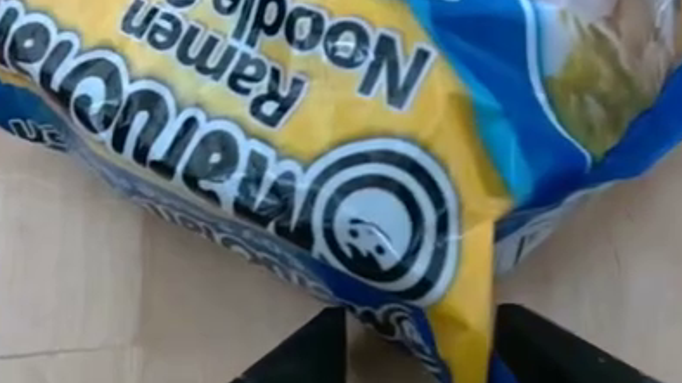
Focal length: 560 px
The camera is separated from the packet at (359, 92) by 7.2 centimeters.
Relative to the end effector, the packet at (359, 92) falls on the left.
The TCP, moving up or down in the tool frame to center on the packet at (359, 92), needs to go 4.7 centimeters up.
